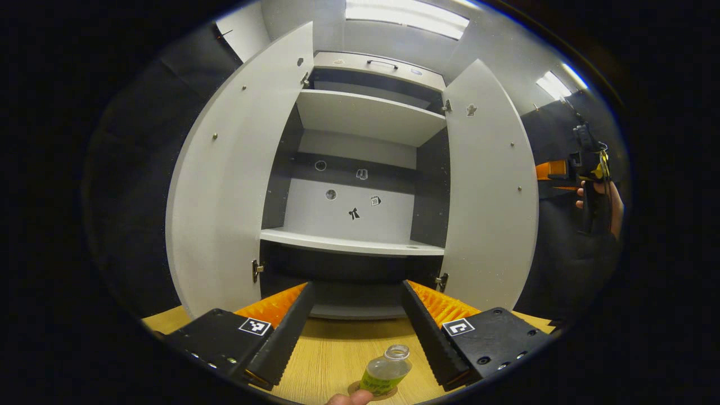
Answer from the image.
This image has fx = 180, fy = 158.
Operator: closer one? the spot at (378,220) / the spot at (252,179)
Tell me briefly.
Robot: The spot at (252,179), by the look of it.
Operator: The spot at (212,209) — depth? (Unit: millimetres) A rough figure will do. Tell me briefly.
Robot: Roughly 157 millimetres from the viewpoint.
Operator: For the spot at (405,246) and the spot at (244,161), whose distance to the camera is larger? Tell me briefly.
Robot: The spot at (405,246) is more distant.
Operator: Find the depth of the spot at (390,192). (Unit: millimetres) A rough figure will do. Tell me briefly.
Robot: 678 millimetres or so.
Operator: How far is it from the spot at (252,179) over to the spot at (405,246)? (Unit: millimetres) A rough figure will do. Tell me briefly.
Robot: Estimated: 403 millimetres.
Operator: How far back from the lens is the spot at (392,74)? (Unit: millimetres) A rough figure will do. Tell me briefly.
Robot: Around 459 millimetres.
